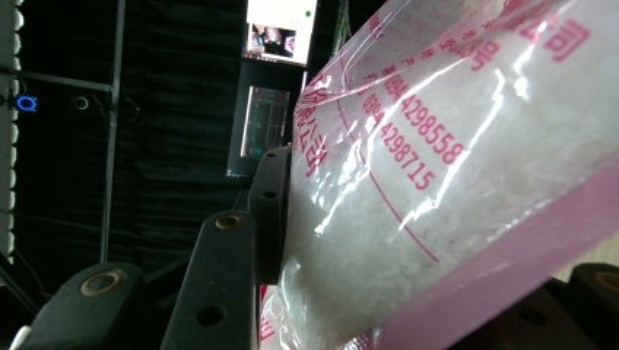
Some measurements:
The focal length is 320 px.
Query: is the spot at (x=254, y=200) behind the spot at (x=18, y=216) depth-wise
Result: no
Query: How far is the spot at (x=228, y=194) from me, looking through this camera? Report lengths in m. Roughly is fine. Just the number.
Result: 1.9
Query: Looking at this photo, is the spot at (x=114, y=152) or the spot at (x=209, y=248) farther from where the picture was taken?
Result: spot at (x=114, y=152)
